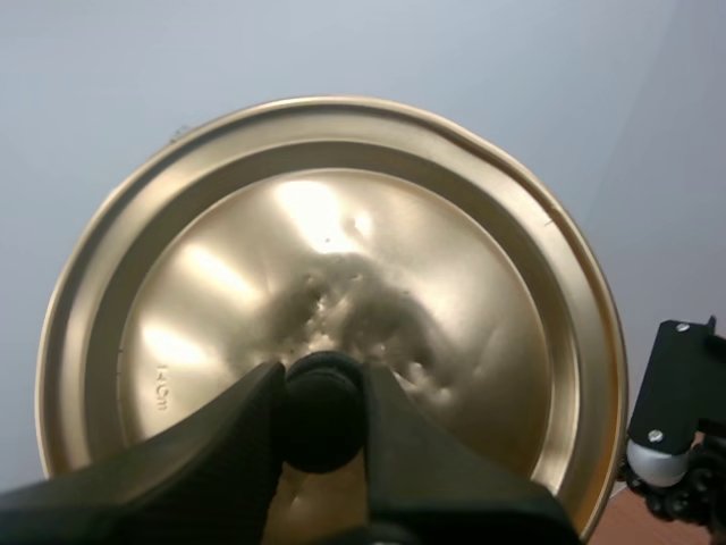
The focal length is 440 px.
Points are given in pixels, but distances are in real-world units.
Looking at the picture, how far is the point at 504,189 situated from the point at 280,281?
0.081 metres

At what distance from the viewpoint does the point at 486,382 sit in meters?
0.148

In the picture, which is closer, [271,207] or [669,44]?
[271,207]

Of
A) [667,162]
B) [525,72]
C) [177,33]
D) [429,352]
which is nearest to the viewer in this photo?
[429,352]

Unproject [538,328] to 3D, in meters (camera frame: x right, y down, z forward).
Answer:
(0.056, 0.019, 0.148)

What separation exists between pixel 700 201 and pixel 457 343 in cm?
54.4

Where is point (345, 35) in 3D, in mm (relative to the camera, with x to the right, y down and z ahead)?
(-25, -227, 422)

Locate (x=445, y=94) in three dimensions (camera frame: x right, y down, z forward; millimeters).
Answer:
(74, -177, 442)

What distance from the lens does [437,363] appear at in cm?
15.0

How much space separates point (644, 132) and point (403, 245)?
0.479m

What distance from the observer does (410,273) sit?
0.153m

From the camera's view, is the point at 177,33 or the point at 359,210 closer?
the point at 359,210

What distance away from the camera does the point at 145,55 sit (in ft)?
1.280

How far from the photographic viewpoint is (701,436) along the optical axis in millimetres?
263

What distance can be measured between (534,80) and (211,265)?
1.404 feet

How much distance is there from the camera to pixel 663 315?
549 millimetres

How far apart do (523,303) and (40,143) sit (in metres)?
0.433

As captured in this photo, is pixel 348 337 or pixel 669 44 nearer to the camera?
pixel 348 337

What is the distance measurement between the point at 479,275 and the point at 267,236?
0.075m

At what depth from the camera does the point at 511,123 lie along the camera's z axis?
18.09 inches

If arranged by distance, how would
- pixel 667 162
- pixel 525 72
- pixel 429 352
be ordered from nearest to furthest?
pixel 429 352 < pixel 525 72 < pixel 667 162

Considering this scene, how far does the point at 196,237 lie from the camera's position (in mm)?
156

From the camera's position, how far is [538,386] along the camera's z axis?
5.77 inches
